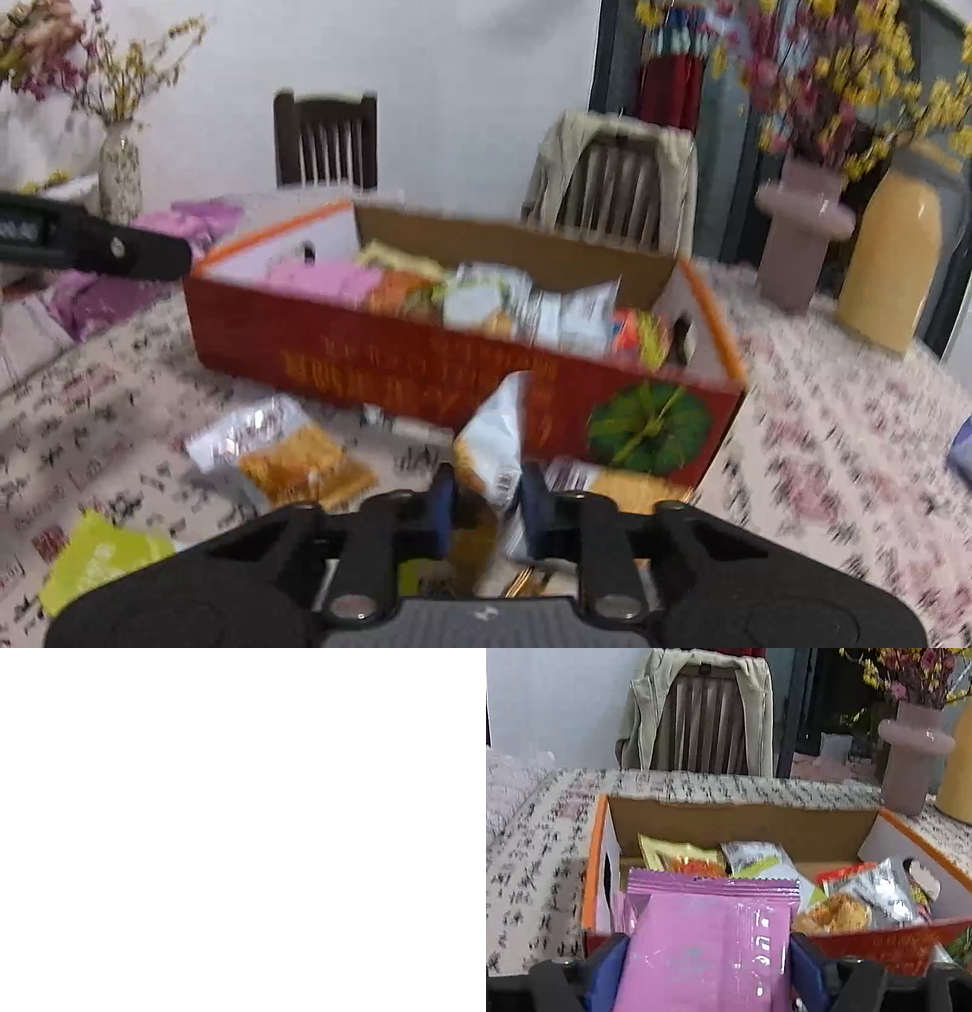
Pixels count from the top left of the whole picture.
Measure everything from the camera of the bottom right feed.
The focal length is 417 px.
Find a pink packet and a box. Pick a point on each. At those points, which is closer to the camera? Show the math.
Pink packet: pixel (706, 965), depth ≈ 12.6 cm
Box: pixel (911, 949), depth ≈ 26.6 cm
Compare the depths: 12.6 < 26.6
Answer: pink packet
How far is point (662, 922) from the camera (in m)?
0.138
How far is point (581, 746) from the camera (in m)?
1.848
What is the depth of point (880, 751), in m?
3.672
